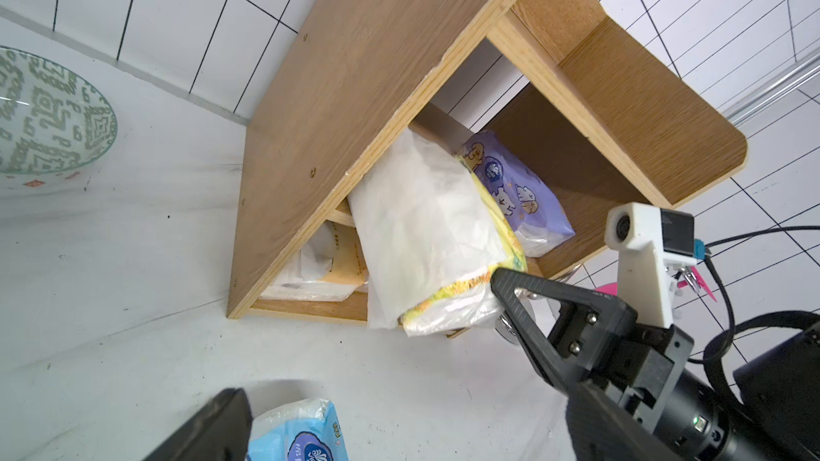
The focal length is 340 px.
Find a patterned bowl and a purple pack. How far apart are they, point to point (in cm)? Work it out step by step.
Patterned bowl: pixel (3, 120), depth ≈ 27.3 cm
Purple pack: pixel (529, 203), depth ≈ 36.9 cm
Difference in the image plane ≈ 46.4 cm
Depth difference = 36.9 - 27.3 = 9.6 cm
Distance = √(difference in the image plane² + depth difference²) = √(46.4² + 9.6²) = 47.4 cm
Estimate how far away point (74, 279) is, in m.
0.259
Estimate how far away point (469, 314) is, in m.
0.203
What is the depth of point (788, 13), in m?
0.551
